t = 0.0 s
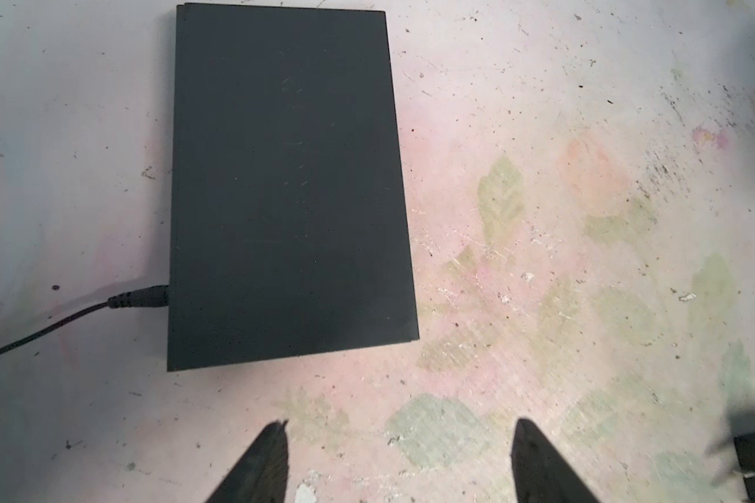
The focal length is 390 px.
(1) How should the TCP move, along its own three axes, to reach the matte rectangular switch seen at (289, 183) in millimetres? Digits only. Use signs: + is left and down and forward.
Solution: (47, -20, 101)
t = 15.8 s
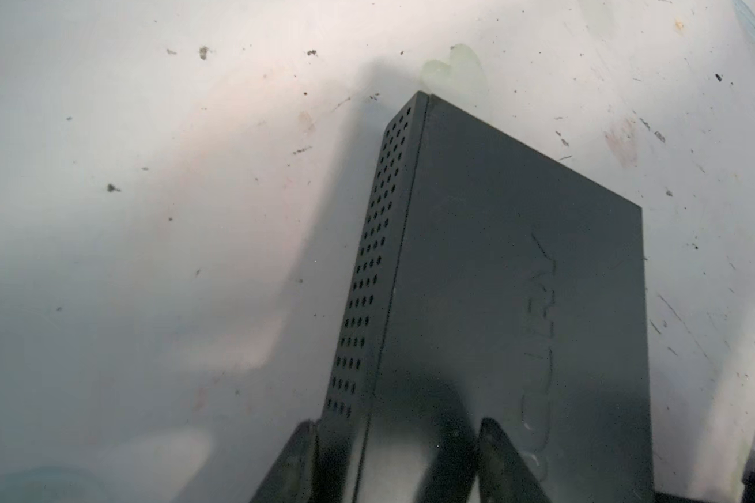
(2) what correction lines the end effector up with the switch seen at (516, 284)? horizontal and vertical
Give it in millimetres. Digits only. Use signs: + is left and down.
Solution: (-36, -19)
